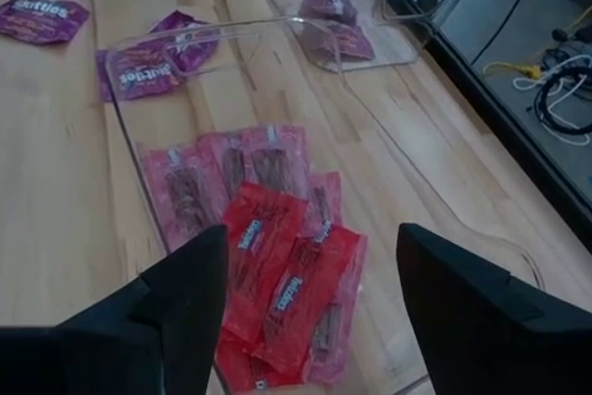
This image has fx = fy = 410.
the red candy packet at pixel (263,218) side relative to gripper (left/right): Left.
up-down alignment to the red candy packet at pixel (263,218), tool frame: Down by 3 inches.
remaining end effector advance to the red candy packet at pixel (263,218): 7 inches.
